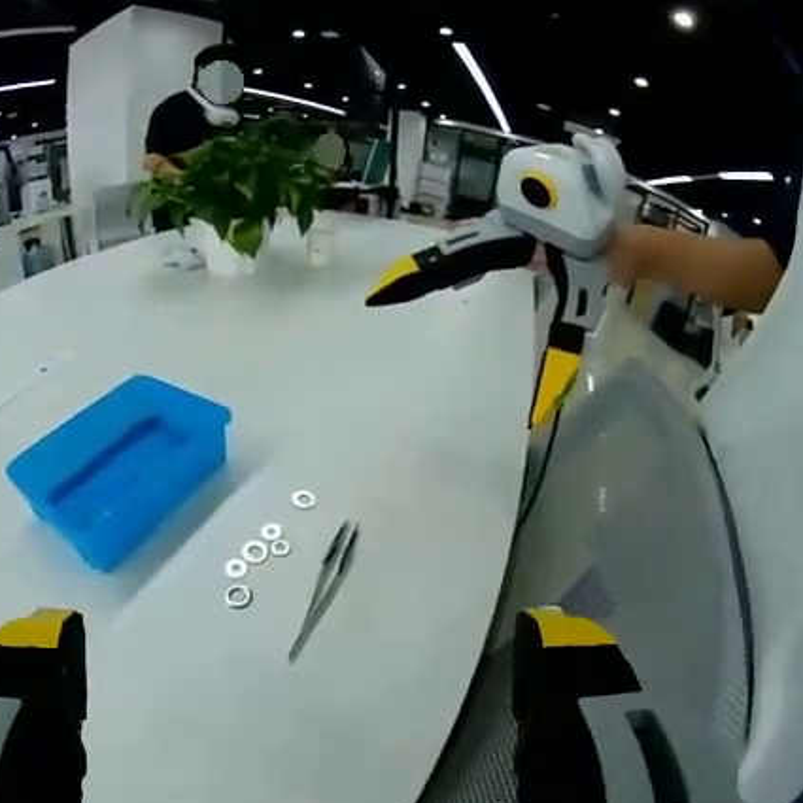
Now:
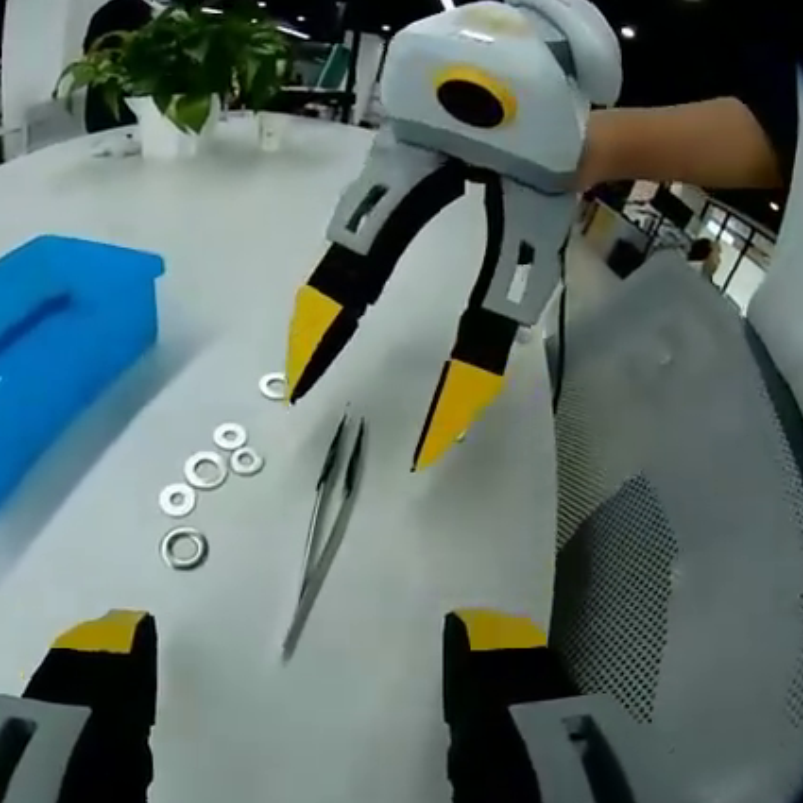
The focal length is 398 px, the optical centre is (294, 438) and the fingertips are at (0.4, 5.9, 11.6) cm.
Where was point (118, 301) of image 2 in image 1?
[199, 438]
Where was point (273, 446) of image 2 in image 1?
[298, 539]
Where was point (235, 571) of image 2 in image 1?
[267, 610]
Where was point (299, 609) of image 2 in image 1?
[302, 633]
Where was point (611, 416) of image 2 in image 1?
[577, 508]
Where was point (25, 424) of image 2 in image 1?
[142, 516]
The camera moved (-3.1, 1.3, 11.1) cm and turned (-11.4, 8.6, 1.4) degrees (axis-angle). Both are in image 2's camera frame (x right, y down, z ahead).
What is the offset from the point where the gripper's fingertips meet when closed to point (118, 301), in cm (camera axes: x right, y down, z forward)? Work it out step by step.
Match in image 1: (199, 438)
Lens distortion: too large to triangulate
Estimated depth ≈ 17.5 cm
Right of the camera ≈ -8.7 cm
Down from the camera ≈ -6.8 cm
From the fingertips = (right, down, depth) - fingertips = (-8.7, -6.8, 17.5) - (0.4, 5.9, 11.6) = (-9.1, -12.7, 5.9) cm
If I closed now, would that point be between the fingertips? no
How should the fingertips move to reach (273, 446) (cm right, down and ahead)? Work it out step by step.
Match in image 1: (298, 539)
Lens distortion: small
Corrected for the turn = (298, 539) rotated by (11.4, -8.6, -1.4) degrees = (240, 459)
Parallax in x = 240 - 273 = -33 px
Pixels from centre = 240 - 294 = -54 px
Depth = (focal length · move right - pixels from centre · move ahead) / parallax = (398 · (-3.1) - (-54) · 11.1) / (-33) = (-1233.8 - (-599.4)) / (-33) = -634.4 / (-33) = 19.2 cm
Right of the camera = (x - centre x) · depth / focal length = (273 - 294) · 19.2 / 398 = -1.0 cm
Down from the camera = (y - centre y) · depth / focal length = (446 - 438) · 19.2 / 398 = 0.4 cm
From the fingertips = (right, down, depth) - fingertips = (-1.0, 0.4, 19.2) - (0.4, 5.9, 11.6) = (-1.4, -5.5, 7.6) cm
If I closed now, would that point be between the fingertips? no
